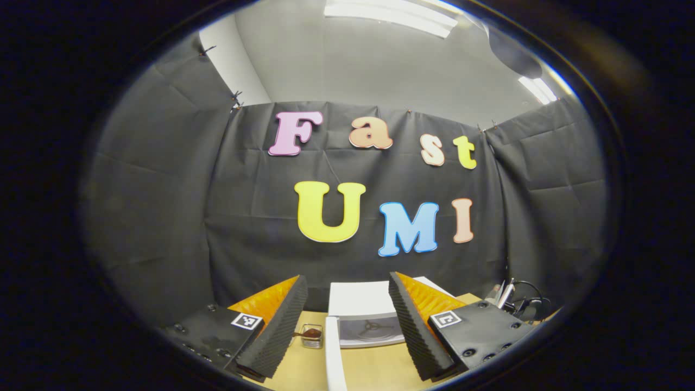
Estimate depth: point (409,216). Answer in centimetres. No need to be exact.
~89 cm
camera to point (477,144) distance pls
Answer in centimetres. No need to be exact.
~110 cm
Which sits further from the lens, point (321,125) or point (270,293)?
point (321,125)
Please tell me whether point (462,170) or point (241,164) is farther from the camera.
point (462,170)
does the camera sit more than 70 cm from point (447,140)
yes
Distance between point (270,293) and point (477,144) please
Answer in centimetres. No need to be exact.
~164 cm
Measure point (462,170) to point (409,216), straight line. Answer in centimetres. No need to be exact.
~60 cm
